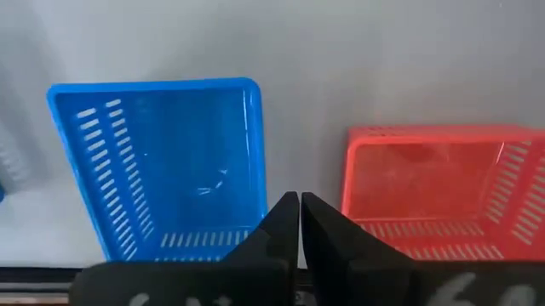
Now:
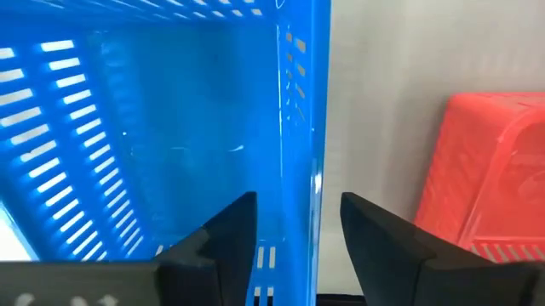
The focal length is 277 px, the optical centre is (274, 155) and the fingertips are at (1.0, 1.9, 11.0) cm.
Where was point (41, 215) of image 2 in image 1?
[104, 212]
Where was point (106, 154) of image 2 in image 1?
[136, 176]
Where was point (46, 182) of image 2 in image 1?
[108, 193]
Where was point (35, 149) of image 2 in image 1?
[104, 173]
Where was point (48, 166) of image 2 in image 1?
[109, 183]
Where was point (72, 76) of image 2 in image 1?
[121, 129]
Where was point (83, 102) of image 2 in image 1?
[126, 144]
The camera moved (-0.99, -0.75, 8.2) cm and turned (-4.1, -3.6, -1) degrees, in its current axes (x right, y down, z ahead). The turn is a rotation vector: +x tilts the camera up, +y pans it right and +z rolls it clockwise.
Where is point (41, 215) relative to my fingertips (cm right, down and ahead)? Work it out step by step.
Match in image 1: (104, 212)
Lens distortion: small
With the camera's turn undone = (104, 212) rotated by (4.1, 3.6, 1) degrees = (128, 187)
Parallax in x = 128 - 41 = 87 px
Pixels from centre = 128 - 274 = -146 px
Depth = (focal length * move right - pixels from centre * move ahead) / parallax = (277 * (-0.99) - (-146) * 8.2) / 87 = (-274.23 - (-1197.2)) / 87 = 922.97 / 87 = 10.6 cm
Right of the camera ≈ -9.1 cm
Down from the camera ≈ 2.3 cm
Offset = (right, down, depth) - fingertips = (-9.1, 2.3, 10.6) - (1.0, 1.9, 11.0) = (-10.1, 0.4, -0.4) cm
Is that point where the fingertips would close? no
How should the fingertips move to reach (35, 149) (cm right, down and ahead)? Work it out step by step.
Match in image 1: (104, 173)
Lens distortion: small
With the camera's turn undone = (104, 173) rotated by (4.1, 3.6, 1) degrees = (127, 150)
Parallax in x = 127 - 35 = 92 px
Pixels from centre = 127 - 274 = -147 px
Depth = (focal length * move right - pixels from centre * move ahead) / parallax = (277 * (-0.99) - (-147) * 8.2) / 92 = (-274.23 - (-1205.4)) / 92 = 931.17 / 92 = 10.1 cm
Right of the camera ≈ -8.9 cm
Down from the camera ≈ -0.2 cm
Offset = (right, down, depth) - fingertips = (-8.9, -0.2, 10.1) - (1.0, 1.9, 11.0) = (-9.9, -2.1, -0.9) cm
Is that point where the fingertips would close? no
